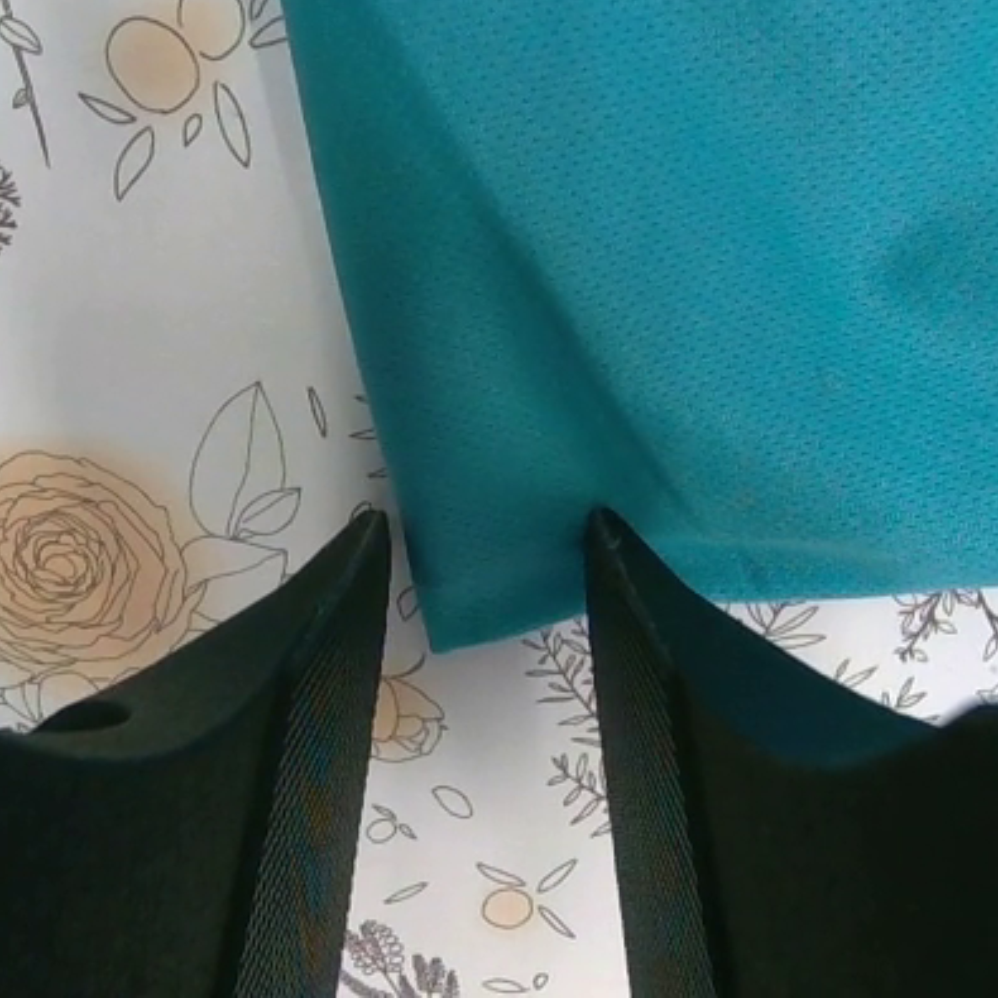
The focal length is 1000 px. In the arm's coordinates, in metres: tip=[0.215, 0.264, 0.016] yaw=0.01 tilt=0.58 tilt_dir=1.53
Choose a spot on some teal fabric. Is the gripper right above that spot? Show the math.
Teal fabric: pixel (809, 157)
Going straight down, the gripper lands at: (484, 525)
Gap right in the picture ≈ 0.044 m
Gap up in the picture ≈ 0.055 m
Picture right, in the arm's axes = (cos(yaw), sin(yaw)) = (cos(0.01), sin(0.01)) = (1.000, 0.010)
Picture up, in the arm's axes = (-sin(yaw), cos(yaw)) = (-0.010, 1.000)
Move = gap right × picture right + gap up × picture up = 0.044 × (1.000, 0.010) + 0.055 × (-0.010, 1.000) = (0.043, 0.055) m
Target = tip + move = (0.215, 0.264) + (0.043, 0.055) = (0.258, 0.319) m
Distance to move = √(0.043² + 0.055²) = 0.070 m
Lined up (within 0.02 m)? 0.070 ≥ 0.02, so no
